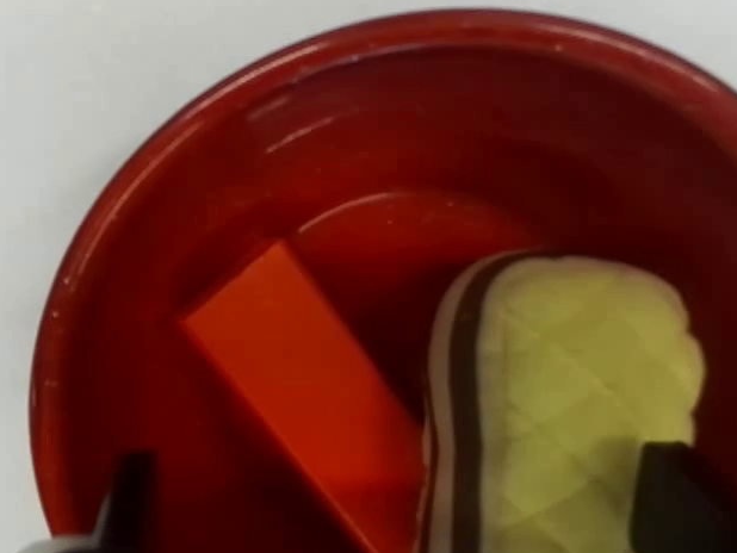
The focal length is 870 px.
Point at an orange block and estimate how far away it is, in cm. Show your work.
Pixel: (273, 337)
Endpoints: (285, 457), (382, 379)
Span in pixels = sqrt((382 - 285)^2 + (457 - 379)^2) = 124 px
Physical span: about 2.8 cm
Depth = focal length * physical span / span in pixels = 870 * 2.8 / 124 = 19.6 cm
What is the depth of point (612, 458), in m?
0.16
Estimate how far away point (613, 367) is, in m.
0.16
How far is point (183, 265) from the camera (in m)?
0.20
